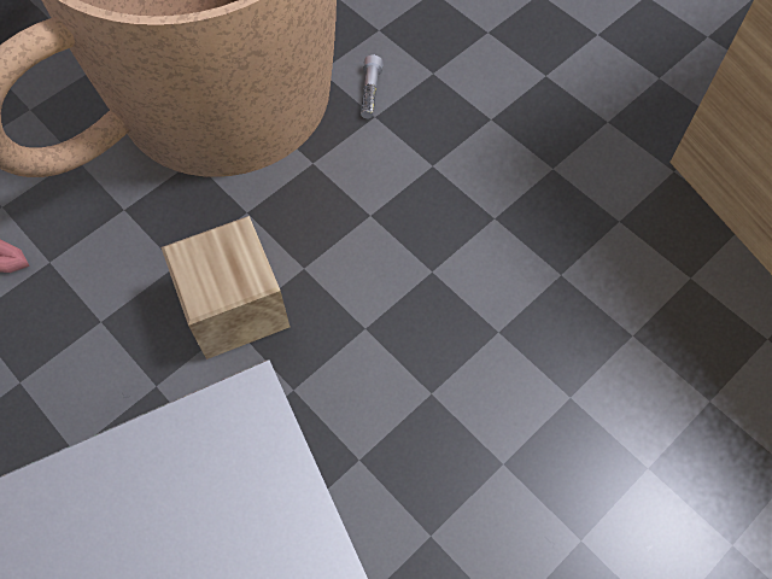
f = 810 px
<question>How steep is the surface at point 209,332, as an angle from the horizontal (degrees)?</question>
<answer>~90°</answer>
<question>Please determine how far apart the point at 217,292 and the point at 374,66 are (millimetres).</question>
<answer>~125 mm</answer>
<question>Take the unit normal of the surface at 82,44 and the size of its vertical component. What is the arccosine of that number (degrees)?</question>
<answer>~87°</answer>
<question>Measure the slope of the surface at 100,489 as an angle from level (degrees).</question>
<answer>~0°</answer>
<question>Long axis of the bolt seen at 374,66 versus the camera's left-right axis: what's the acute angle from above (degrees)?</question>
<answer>~85°</answer>
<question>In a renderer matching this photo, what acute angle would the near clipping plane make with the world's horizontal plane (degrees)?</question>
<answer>~27°</answer>
